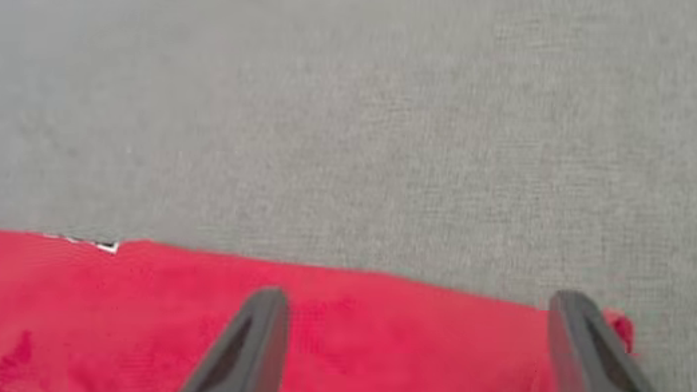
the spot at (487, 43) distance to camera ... 32.3 cm
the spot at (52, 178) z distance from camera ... 40.7 cm
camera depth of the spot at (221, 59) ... 40.1 cm
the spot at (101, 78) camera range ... 45.1 cm
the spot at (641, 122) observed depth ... 26.6 cm
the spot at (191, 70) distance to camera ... 40.7 cm
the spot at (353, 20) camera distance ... 37.4 cm
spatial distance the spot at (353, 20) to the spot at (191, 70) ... 10.5 cm
